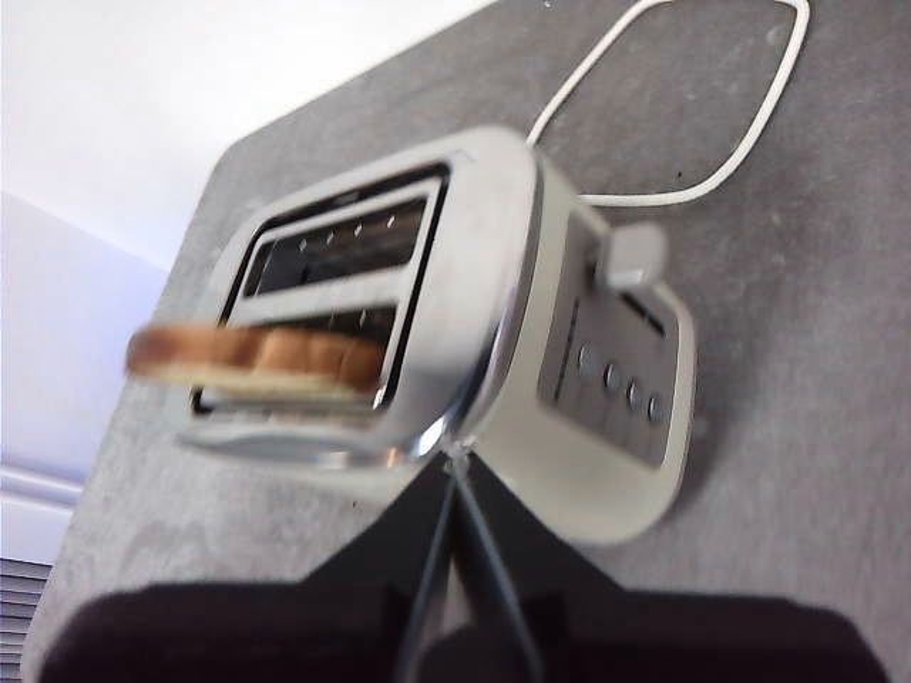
Q: Left or right: where is the toaster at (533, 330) relative to the jaws? Tell me briefly.
A: Right, judging by the image.
Q: Which side of the fingers is the bread on, and how far over, in inches? No need to be exact. Tell me briefly.
A: Roughly 3 inches to the left.
Q: Give the distance from the end effector fingertips to the button at (634, 392). Use inches. No need to be exact. Tell me briefly.
A: Close to 7 inches.
Q: Distance from the jaw tips to the bread along the approach axis, in inches? No need to be exact. Tell me briefly.
A: 4 inches forward.
